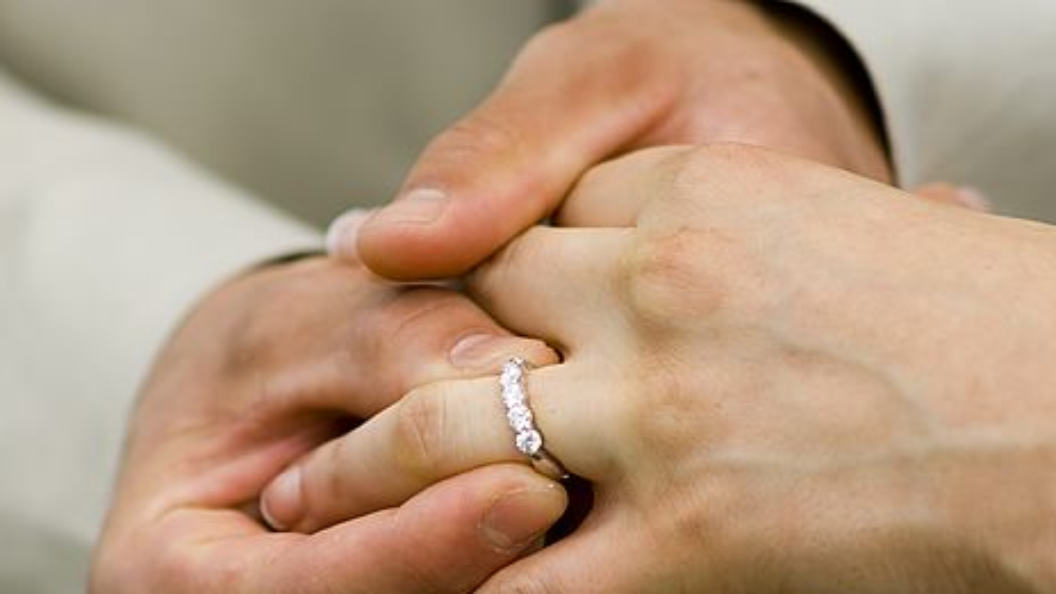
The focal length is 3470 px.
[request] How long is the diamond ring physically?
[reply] 19 mm
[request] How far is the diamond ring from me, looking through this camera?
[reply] 522 mm
